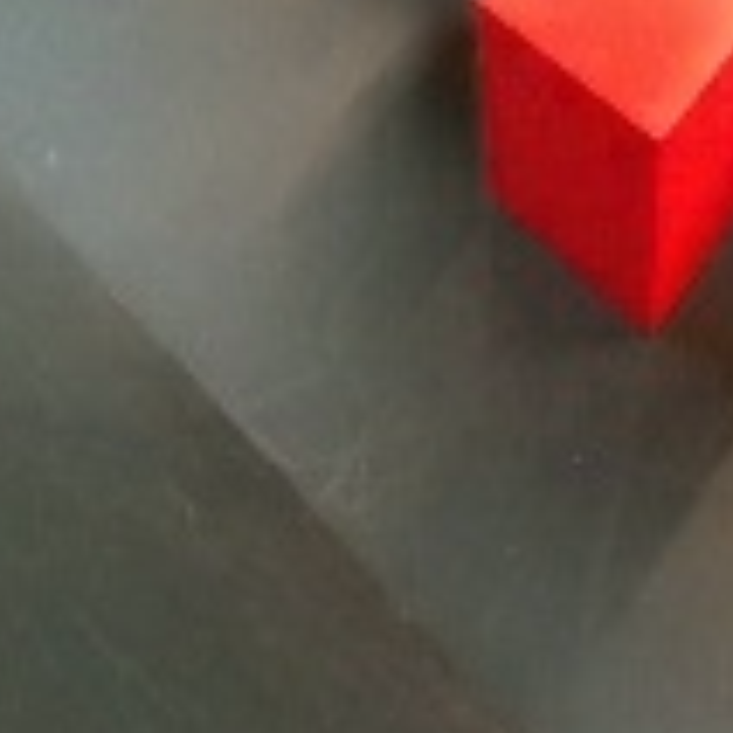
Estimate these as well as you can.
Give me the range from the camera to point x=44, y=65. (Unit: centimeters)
18.7
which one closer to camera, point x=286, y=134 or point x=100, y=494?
point x=100, y=494
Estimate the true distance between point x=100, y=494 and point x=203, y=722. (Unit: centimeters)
2.7
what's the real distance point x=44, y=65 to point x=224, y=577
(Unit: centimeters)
9.8
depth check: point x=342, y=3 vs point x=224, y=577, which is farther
point x=342, y=3
